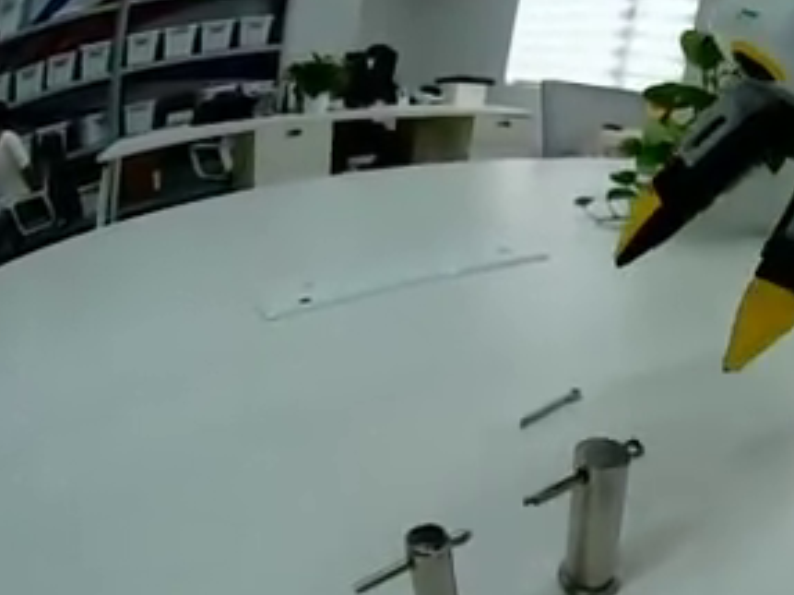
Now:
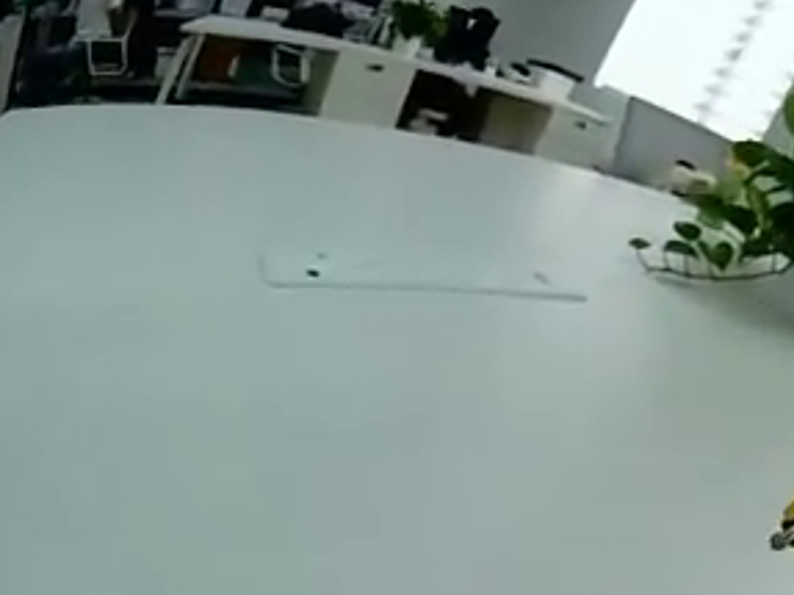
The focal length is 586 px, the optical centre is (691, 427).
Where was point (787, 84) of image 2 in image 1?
[688, 26]
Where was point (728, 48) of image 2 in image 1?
[623, 9]
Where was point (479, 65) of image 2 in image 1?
[391, 98]
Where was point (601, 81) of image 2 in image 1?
[512, 78]
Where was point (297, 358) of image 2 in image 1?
[312, 361]
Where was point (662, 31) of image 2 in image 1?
[555, 13]
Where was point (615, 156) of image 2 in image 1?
[544, 140]
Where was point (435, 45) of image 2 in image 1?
[343, 94]
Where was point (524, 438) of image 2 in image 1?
[521, 367]
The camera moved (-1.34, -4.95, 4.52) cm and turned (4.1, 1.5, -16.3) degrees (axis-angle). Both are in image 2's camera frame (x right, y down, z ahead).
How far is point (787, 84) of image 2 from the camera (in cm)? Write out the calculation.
Match in image 1: (688, 26)
Lens distortion: too large to triangulate
Depth ~ 277.1 cm
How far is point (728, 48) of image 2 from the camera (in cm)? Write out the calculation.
Match in image 1: (623, 9)
Lens distortion: too large to triangulate
Depth ~ 300.8 cm
